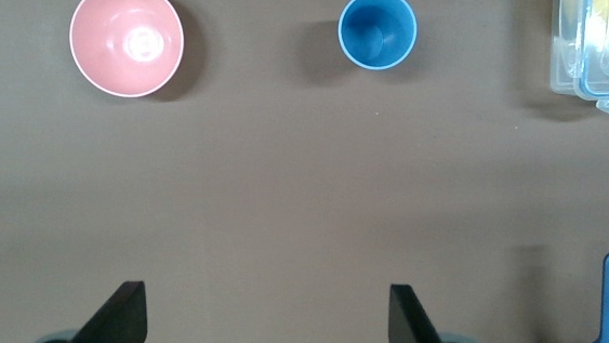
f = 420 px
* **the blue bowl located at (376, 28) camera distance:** 535mm
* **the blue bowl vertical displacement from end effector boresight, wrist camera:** 160mm up
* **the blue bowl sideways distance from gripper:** 114mm to the right
